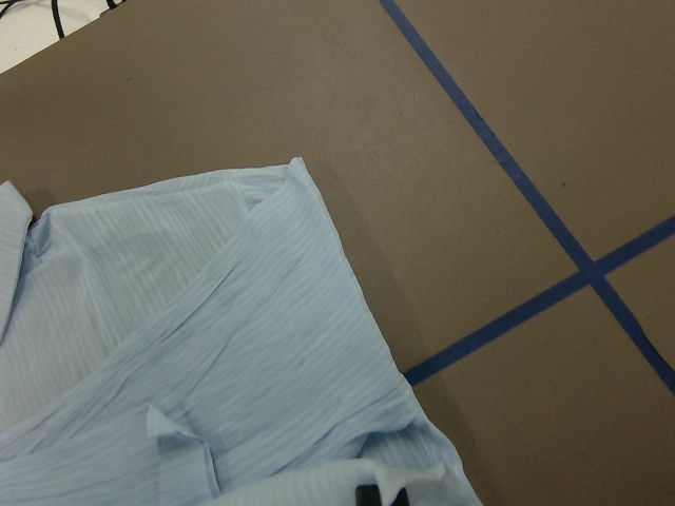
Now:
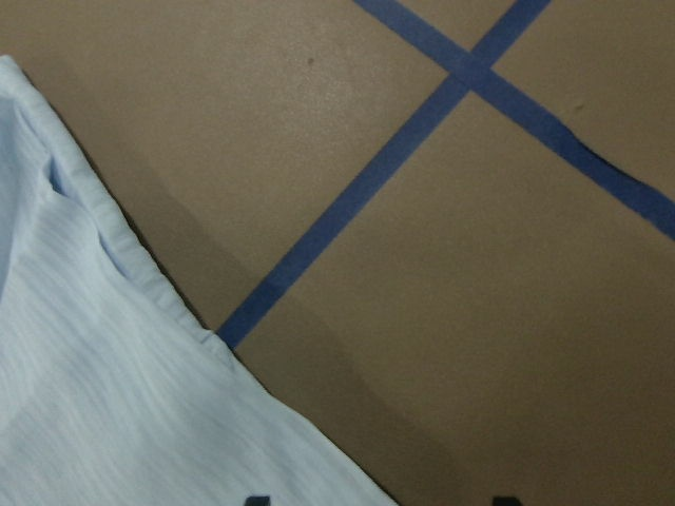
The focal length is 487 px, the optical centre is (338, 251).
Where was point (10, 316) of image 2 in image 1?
[261, 325]
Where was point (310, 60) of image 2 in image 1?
[495, 232]
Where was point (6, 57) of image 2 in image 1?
[299, 162]
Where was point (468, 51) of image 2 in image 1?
[593, 261]
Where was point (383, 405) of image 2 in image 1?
[495, 452]
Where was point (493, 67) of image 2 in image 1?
[605, 276]
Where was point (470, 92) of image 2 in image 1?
[589, 285]
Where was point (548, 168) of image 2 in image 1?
[624, 344]
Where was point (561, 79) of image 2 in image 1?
[642, 296]
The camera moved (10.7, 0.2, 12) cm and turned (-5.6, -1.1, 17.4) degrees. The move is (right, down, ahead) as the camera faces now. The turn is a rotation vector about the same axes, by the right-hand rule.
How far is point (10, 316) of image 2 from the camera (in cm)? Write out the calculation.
In image 1: (261, 325)
Lens distortion: small
Without the rotation = (261, 325) rotated by (5.6, 1.1, -17.4) degrees = (289, 295)
Parallax in x = 289 - 10 = 279 px
Pixels from centre = 289 - 338 = -49 px
Depth = (focal length × move right - pixels from centre × move ahead) / parallax = (487 × 10.7 - (-49) × 12) / 279 = (5210.9 - (-588)) / 279 = 5798.9 / 279 = 20.8 cm
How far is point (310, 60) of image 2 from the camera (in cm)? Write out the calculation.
In image 1: (495, 232)
Lens distortion: small
Without the rotation = (495, 232) rotated by (5.6, 1.1, -17.4) degrees = (487, 136)
Parallax in x = 487 - 310 = 177 px
Pixels from centre = 487 - 338 = 149 px
Depth = (focal length × move right - pixels from centre × move ahead) / parallax = (487 × 10.7 - 149 × 12) / 177 = (5210.9 - 1788) / 177 = 3422.9 / 177 = 19.3 cm
